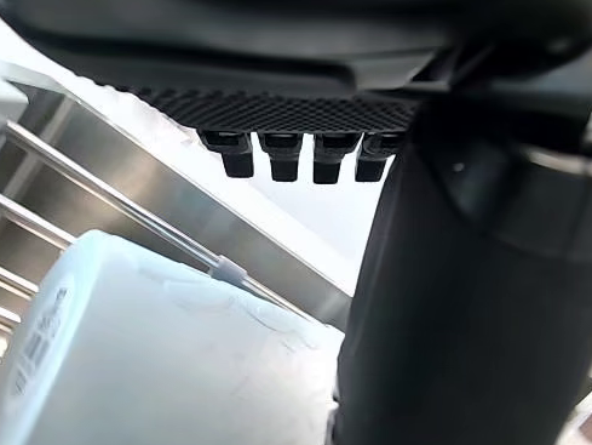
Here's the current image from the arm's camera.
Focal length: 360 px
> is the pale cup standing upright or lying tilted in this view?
tilted in this view
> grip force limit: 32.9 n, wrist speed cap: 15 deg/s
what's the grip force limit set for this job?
the grip force limit is 32.9 n.
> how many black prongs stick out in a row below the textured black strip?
there are four of them.
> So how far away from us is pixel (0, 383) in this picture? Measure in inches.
3 inches
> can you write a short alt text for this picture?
a close-up from a gripper's camera shows black gripper parts above a pale cup and a metal wire rack.
